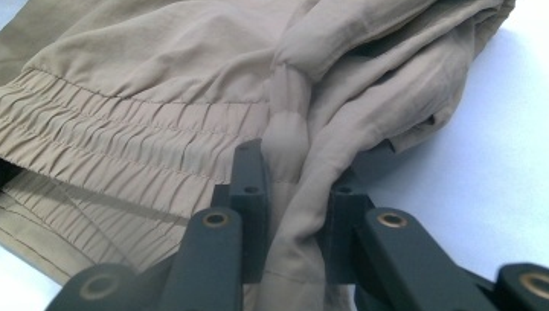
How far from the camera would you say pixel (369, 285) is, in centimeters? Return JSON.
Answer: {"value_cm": 7.1}
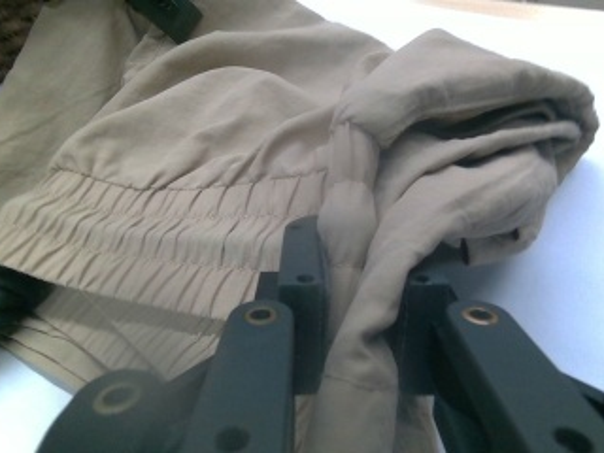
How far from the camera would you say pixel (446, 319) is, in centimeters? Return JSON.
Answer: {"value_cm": 7.1}
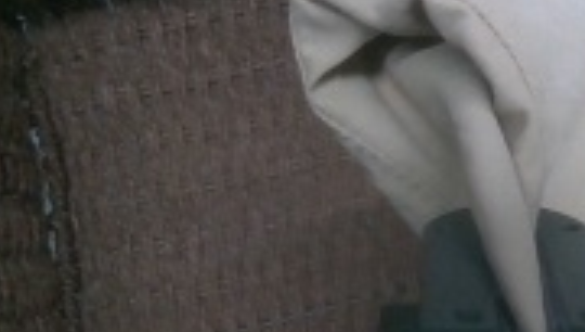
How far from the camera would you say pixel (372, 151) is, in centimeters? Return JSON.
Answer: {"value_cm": 13.5}
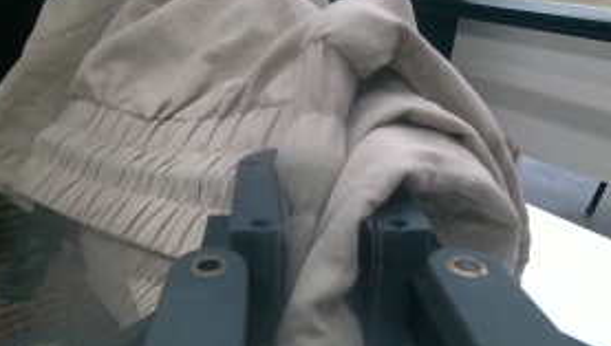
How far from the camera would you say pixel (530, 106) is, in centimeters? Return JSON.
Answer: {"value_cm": 148.1}
